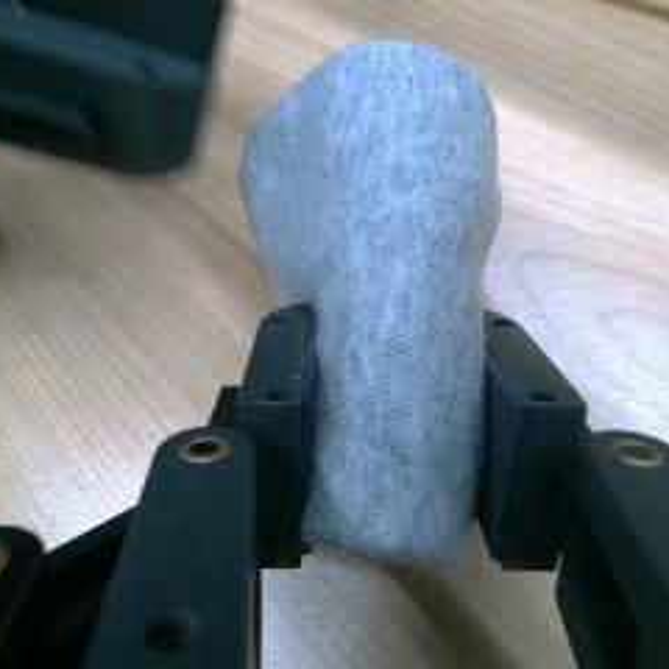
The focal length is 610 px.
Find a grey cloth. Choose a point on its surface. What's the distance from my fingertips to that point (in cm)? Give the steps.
Where the fingertips would meet: at (380, 381), depth ≈ 11.2 cm
Grey cloth: at (369, 174), depth ≈ 7.9 cm
Ahead = object depth − fingertip depth = 7.9 − 11.2 = -3.3 cm
Right of the fingertips ≈ -0.4 cm
Down from the fingertips ≈ -2.9 cm
Total distance = √(ahead² + right² + down²) = √((-3.3)² + (-0.4)² + (-2.9)²) = 4.4 cm
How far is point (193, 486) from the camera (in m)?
0.06
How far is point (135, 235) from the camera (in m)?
0.16
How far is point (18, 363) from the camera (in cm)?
14.7
